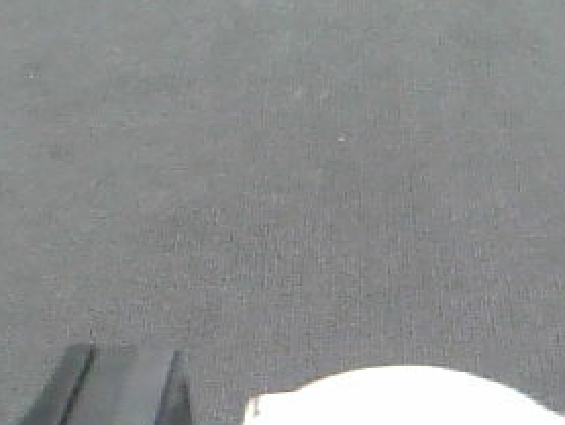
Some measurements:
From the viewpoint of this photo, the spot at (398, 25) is 659 millimeters away.
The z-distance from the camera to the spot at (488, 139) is 557 millimeters.
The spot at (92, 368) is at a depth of 106 millimeters.
